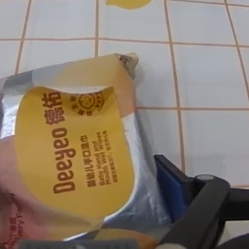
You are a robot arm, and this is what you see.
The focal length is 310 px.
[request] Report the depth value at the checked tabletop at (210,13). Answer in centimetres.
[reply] 21cm
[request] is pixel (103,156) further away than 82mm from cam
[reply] Yes
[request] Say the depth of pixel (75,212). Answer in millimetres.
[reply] 102mm
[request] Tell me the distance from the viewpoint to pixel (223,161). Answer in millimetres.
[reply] 169mm
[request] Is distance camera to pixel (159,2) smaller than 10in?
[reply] Yes
